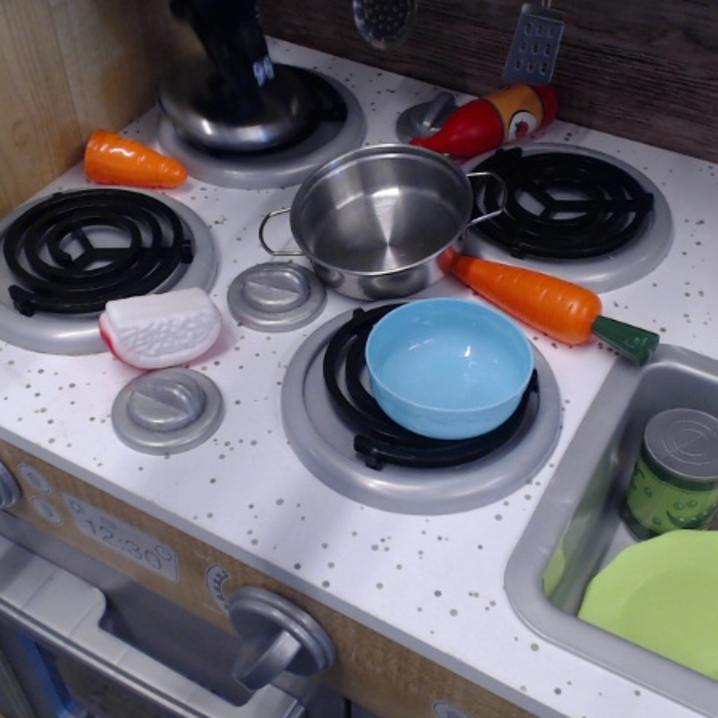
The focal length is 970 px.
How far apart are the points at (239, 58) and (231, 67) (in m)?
0.012
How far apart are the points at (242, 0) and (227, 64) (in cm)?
4.2
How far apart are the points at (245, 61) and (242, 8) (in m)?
0.052
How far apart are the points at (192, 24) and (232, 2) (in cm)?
5.3
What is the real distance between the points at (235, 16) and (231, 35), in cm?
2.1
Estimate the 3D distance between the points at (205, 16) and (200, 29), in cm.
0.8
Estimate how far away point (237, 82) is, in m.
0.553
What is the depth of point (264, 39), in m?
0.534
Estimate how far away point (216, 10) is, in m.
0.503
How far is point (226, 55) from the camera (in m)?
0.526
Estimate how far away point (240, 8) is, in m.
0.500
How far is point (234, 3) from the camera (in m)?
0.502
